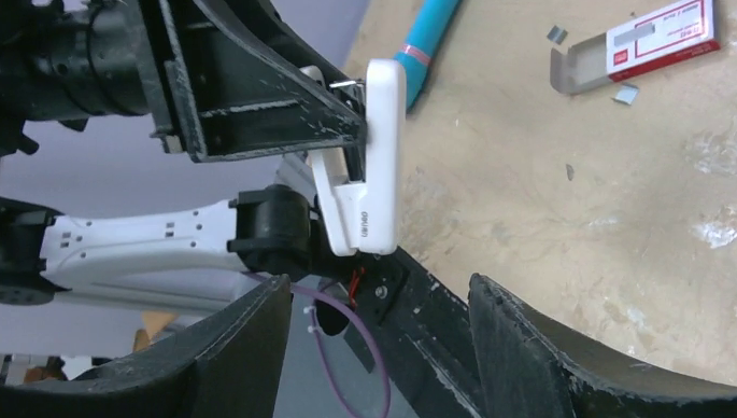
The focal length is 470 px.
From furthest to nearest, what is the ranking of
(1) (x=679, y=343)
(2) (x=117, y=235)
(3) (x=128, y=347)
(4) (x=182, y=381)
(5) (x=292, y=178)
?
(3) (x=128, y=347) → (5) (x=292, y=178) → (2) (x=117, y=235) → (1) (x=679, y=343) → (4) (x=182, y=381)

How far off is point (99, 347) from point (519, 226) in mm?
872

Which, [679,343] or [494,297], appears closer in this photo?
[494,297]

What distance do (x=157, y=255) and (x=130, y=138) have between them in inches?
11.39

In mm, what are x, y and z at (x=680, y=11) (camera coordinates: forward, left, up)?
(306, -207, 130)

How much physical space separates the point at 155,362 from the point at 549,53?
0.411 meters

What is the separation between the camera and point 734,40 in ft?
0.948

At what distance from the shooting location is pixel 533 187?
0.386 m

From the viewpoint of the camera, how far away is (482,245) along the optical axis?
16.33 inches

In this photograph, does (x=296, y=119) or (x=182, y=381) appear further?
(x=296, y=119)

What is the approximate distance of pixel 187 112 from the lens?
0.224 metres

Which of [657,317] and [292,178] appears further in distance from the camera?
[292,178]

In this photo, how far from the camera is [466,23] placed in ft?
1.641

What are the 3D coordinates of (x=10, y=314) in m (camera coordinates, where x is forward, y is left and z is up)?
(0.806, 0.618, -0.181)

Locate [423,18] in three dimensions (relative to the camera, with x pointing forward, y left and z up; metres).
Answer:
(0.507, -0.059, 0.203)

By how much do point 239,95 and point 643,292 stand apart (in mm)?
275

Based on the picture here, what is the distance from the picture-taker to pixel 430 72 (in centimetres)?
53.2

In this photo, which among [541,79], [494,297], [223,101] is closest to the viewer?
[494,297]

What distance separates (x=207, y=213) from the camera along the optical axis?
1.533 feet

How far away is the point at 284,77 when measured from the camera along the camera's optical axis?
0.226 metres

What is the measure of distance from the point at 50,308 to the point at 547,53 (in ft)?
2.932

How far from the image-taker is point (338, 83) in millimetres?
247

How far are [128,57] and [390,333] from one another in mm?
344
